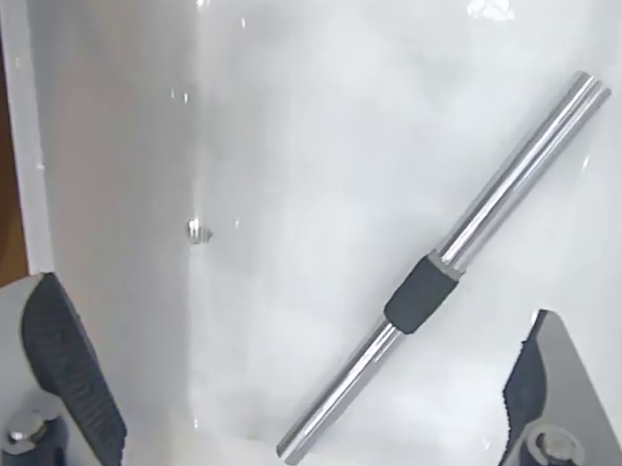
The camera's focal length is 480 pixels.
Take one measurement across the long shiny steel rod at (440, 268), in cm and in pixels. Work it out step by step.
Actual size ≈ 23.7 cm
Edges: (284, 461), (596, 78)
Size in pixels = √((596 − 284)² + (461 − 78)²) = 494 px
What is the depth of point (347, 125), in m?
0.209
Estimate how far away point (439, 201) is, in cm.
21.3
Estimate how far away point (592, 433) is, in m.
0.090
